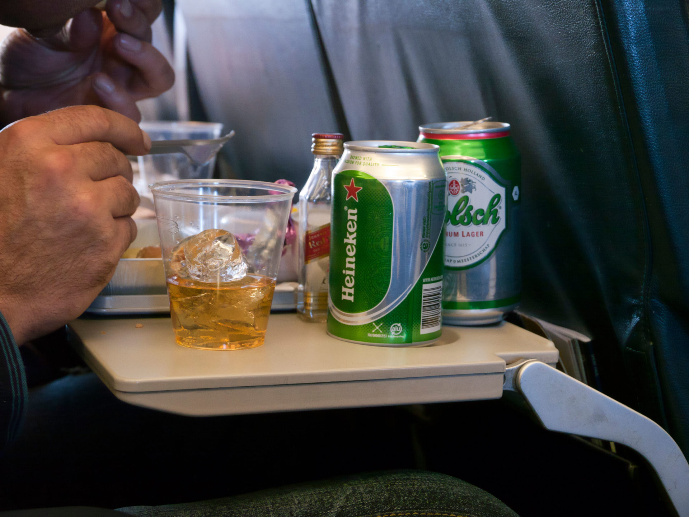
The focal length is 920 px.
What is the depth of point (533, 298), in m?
0.671
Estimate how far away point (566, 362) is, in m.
0.597
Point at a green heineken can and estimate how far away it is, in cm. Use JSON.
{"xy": [387, 244], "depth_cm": 50.8}
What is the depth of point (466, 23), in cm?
69.0
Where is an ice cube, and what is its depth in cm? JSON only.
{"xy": [214, 256], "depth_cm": 51.6}
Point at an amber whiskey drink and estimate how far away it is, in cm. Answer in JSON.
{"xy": [221, 311], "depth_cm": 51.4}
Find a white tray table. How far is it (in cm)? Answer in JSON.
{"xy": [298, 369], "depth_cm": 47.9}
